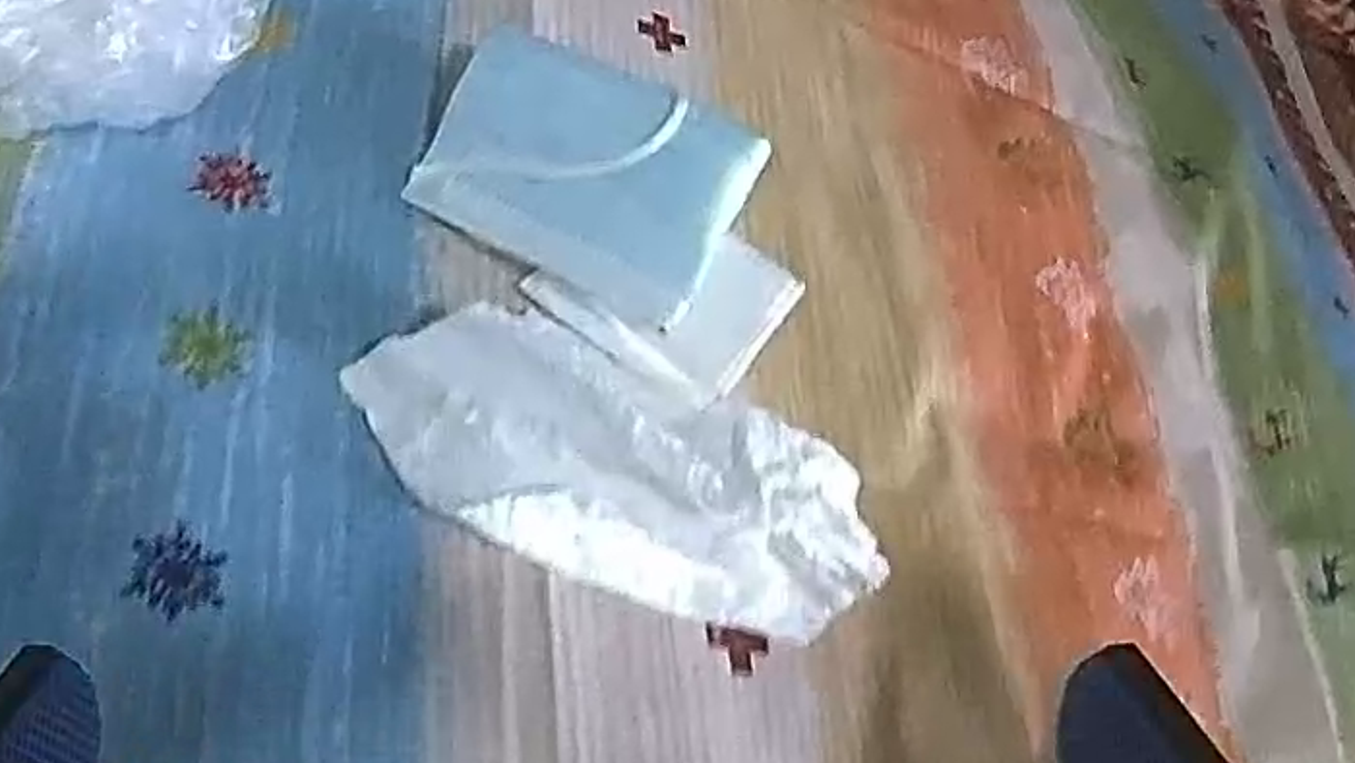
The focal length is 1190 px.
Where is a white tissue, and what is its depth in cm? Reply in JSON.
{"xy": [510, 423], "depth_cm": 28.9}
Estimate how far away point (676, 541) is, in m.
0.297
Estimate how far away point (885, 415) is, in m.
0.379
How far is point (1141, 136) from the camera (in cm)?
59.1
